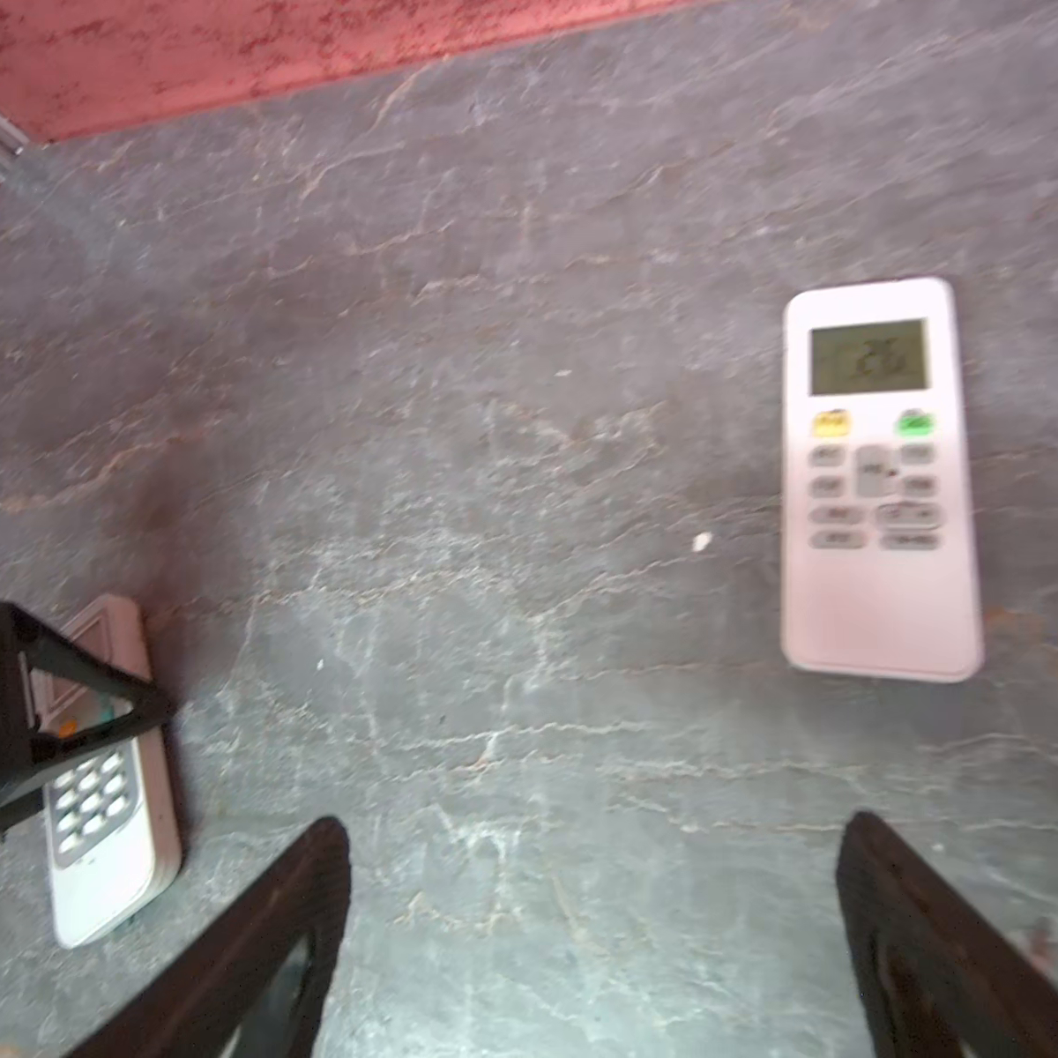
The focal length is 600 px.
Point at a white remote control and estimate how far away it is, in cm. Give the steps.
Position in the image: (880, 545)
Edge pixels: (865, 284), (883, 675)
Apparent size = √((883 − 865)² + (675 − 284)²) = 391 px
Physical size ≈ 13.0 cm
Depth = focal length × physical size / apparent size = 600 × 13.0 / 391 = 19.9 cm
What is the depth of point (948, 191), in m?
0.24
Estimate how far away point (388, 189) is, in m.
0.35
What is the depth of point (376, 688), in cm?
24.6
